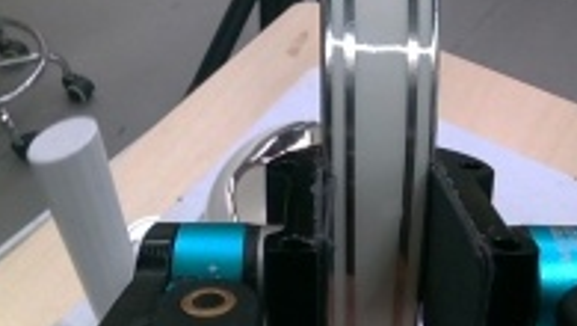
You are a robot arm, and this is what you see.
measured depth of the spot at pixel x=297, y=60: 64.9 centimetres.
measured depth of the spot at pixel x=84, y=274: 21.5 centimetres.
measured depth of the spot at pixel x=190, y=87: 150.8 centimetres.
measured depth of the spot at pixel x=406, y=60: 8.4 centimetres.
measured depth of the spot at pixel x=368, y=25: 8.5 centimetres.
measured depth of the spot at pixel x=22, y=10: 175.2 centimetres.
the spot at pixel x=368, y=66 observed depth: 8.5 centimetres.
